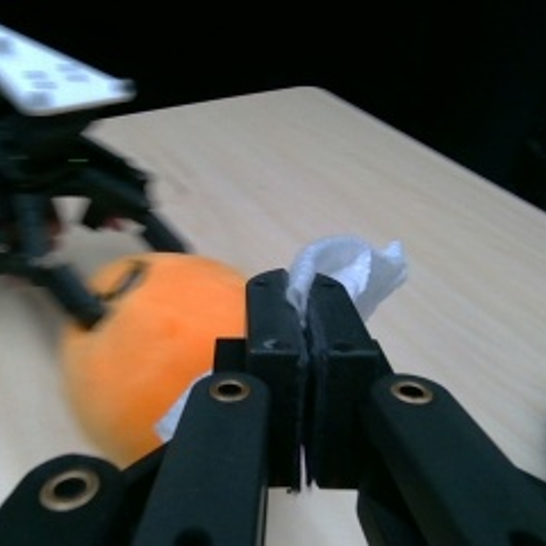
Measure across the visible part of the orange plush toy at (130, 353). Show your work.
Physical size ~ 10.6 cm
Opposite edges: (80, 420), (204, 257)
Apparent size = sqrt((204 - 80)**2 + (420 - 257)**2) = 205 px
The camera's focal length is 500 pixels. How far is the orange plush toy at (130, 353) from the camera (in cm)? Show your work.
Depth = focal length * physical size / apparent size = 500 * 10.6 / 205 = 25.9 cm
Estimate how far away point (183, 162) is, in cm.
55.5
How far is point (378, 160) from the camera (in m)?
0.605
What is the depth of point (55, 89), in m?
0.244
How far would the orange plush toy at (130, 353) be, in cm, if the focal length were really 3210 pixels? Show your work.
Depth = focal length * physical size / apparent size = 3210 * 10.6 / 205 = 166.0 cm
